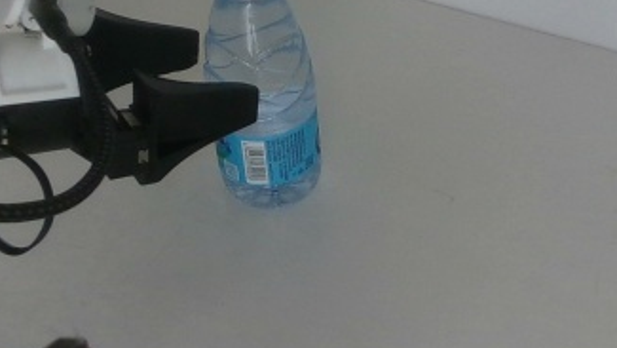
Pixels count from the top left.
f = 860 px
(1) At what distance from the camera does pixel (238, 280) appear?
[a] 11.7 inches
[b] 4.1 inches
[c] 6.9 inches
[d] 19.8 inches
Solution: d
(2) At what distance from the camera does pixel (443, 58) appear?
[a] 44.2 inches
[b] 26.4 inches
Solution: b
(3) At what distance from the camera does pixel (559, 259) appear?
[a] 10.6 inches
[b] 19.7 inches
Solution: b
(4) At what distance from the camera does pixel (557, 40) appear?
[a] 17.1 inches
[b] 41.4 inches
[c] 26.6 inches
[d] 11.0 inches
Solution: c
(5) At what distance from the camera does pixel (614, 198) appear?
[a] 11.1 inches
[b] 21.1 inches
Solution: b
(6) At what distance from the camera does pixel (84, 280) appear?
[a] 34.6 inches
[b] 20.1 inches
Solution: b
